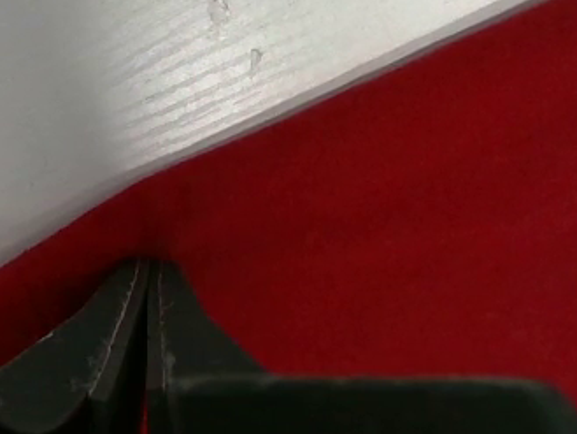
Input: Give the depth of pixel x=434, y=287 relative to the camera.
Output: 16.8 cm
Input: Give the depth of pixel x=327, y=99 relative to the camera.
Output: 14.2 cm
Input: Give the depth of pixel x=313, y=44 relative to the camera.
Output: 13.6 cm
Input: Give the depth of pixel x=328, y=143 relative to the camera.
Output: 14.4 cm
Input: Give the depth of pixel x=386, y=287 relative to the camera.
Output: 16.3 cm
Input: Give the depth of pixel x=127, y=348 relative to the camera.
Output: 9.4 cm
